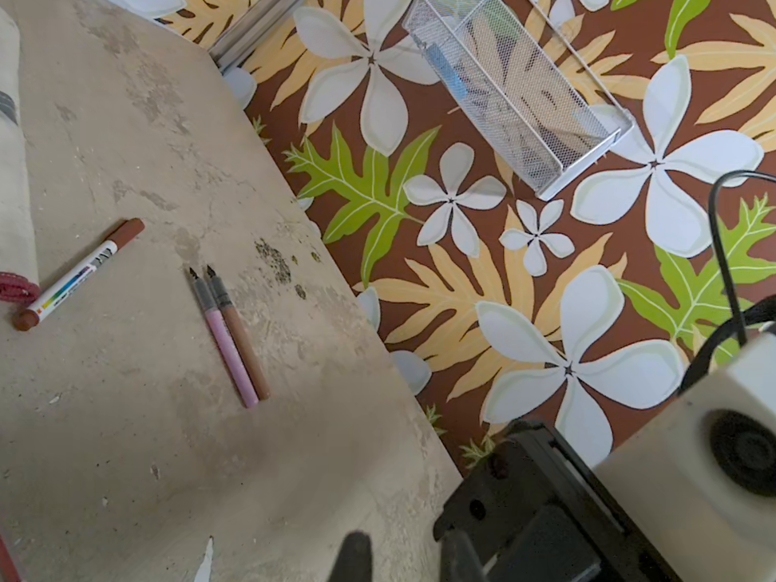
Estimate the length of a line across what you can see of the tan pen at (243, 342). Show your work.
Actual size ≈ 12.0 cm
Opposite edges: (209, 265), (268, 397)
Size in the image = sqrt((268 - 209)^2 + (397 - 265)^2) = 145 px
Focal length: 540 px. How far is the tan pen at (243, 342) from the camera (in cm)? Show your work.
Depth = focal length * actual size / size in the image = 540 * 12.0 / 145 = 44.7 cm
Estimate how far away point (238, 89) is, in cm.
85.5
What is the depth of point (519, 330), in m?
0.741
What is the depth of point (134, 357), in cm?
35.6
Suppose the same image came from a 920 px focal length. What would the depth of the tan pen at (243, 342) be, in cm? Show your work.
Depth = focal length * actual size / size in the image = 920 * 12.0 / 145 = 76.1 cm
